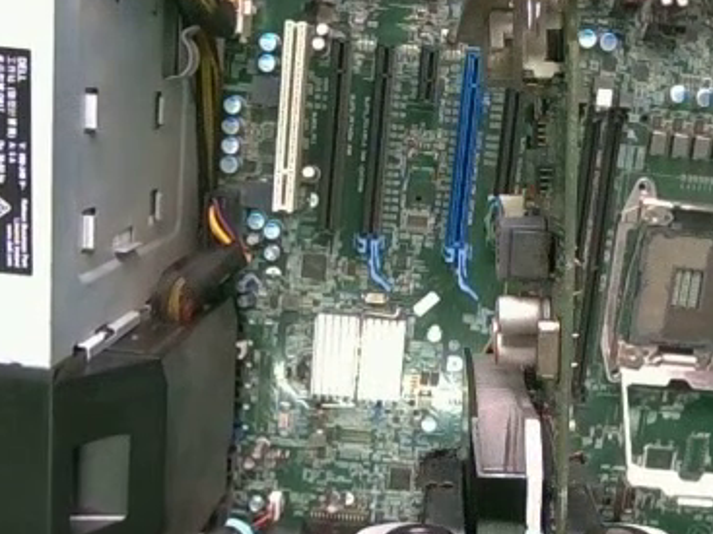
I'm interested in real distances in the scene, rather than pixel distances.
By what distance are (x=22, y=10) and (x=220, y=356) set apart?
0.17m

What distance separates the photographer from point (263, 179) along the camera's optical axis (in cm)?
37.0

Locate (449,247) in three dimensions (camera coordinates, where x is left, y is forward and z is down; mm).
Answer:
(-44, 358, -9)

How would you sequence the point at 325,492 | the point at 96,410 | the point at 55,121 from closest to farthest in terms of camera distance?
1. the point at 55,121
2. the point at 96,410
3. the point at 325,492

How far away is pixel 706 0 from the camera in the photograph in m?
0.33

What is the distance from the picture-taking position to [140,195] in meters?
0.30

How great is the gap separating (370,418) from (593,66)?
20.4 centimetres

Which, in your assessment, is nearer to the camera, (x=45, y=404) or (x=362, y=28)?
(x=45, y=404)

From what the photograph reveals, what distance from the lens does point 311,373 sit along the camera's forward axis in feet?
1.27

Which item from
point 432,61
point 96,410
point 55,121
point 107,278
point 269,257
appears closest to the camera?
point 55,121

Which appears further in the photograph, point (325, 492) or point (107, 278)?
point (325, 492)

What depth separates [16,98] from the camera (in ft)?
0.75

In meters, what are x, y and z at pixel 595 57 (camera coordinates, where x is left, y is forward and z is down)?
(-0.111, 0.344, -0.098)

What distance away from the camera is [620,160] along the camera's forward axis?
352mm

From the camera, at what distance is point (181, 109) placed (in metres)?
0.34

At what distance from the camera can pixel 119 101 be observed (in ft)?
0.90

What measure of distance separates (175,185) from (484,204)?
14.0 cm

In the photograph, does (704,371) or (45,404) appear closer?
(45,404)

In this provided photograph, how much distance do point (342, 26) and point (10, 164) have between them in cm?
17.4

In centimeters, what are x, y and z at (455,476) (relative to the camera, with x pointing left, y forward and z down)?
(-1.8, 13.8, 3.8)

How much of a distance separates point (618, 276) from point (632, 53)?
0.11m

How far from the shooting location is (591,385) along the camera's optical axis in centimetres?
37.4

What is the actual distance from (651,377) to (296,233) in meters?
0.19
